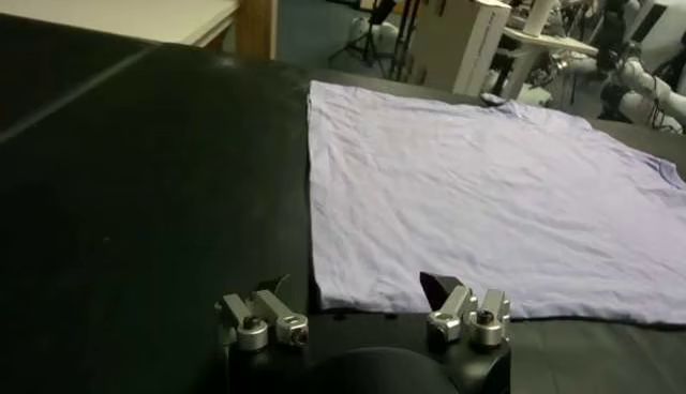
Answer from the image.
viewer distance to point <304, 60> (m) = 3.1
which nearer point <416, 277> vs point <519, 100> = point <416, 277>
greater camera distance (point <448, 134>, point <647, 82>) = point <647, 82>
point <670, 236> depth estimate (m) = 0.4
